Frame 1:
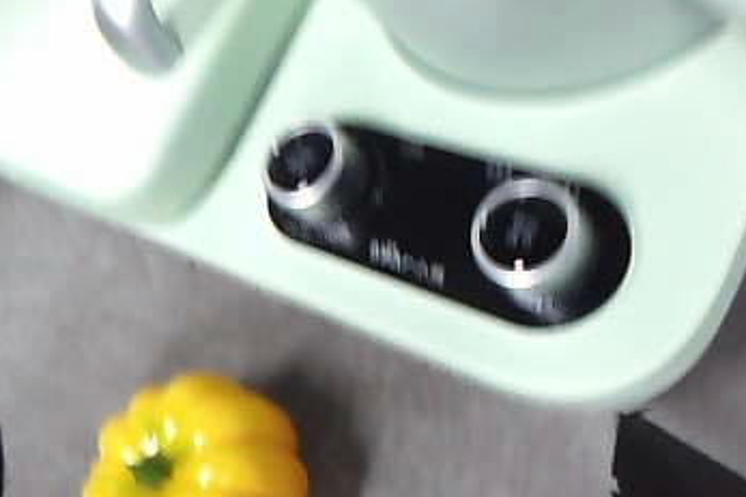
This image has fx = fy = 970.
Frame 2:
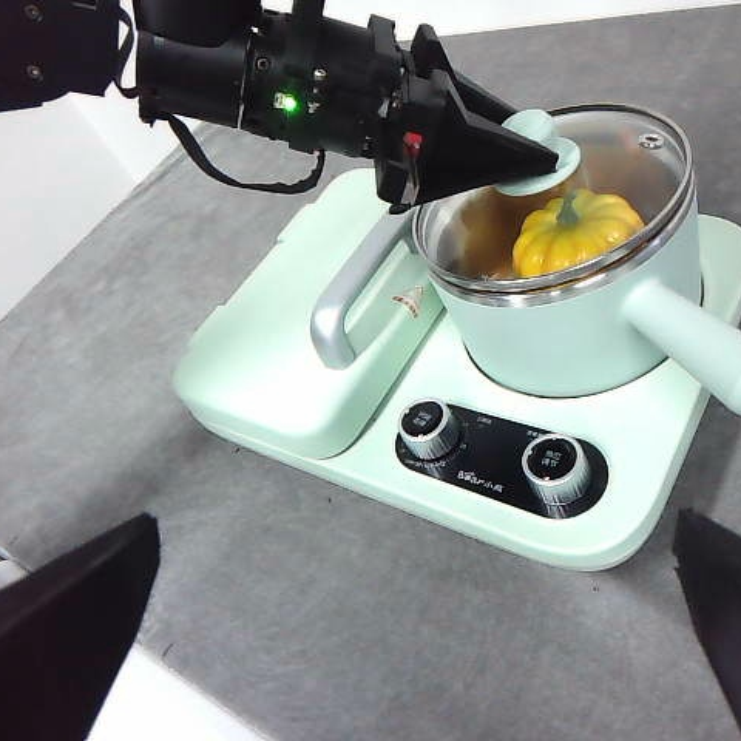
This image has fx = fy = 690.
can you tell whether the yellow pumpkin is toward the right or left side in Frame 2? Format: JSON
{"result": "right"}

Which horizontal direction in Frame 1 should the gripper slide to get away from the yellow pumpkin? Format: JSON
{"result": "right"}

